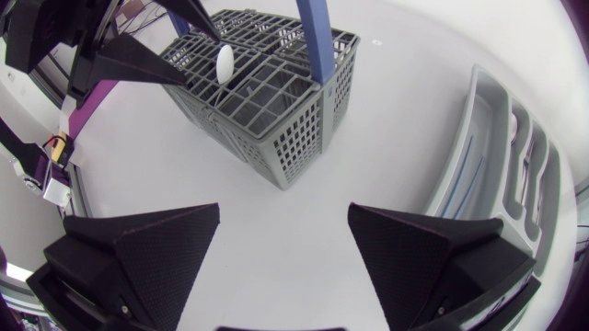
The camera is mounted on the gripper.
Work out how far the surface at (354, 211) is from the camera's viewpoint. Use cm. 9.5 cm
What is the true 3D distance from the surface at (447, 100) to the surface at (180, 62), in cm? 39.2 cm
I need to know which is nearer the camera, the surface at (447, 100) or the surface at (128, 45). the surface at (128, 45)
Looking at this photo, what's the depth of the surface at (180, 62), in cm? 19.6 cm
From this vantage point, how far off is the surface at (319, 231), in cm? 21.3 cm
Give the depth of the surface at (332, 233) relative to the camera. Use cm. 21.0 cm
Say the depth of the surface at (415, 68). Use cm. 30.3 cm
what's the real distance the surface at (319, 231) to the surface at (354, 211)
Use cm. 13.0 cm
